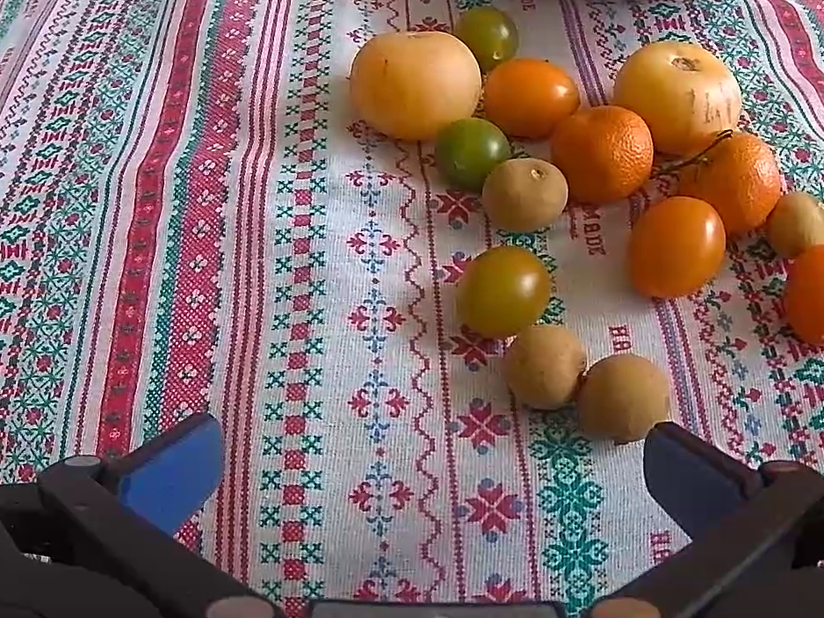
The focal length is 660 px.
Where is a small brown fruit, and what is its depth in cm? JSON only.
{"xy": [622, 399], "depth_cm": 18.1}
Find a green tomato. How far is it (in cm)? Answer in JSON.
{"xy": [505, 287], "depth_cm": 20.2}
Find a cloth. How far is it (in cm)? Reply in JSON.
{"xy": [104, 200], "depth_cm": 25.2}
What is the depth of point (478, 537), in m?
0.176
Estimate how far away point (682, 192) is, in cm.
22.2
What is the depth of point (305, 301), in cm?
22.0
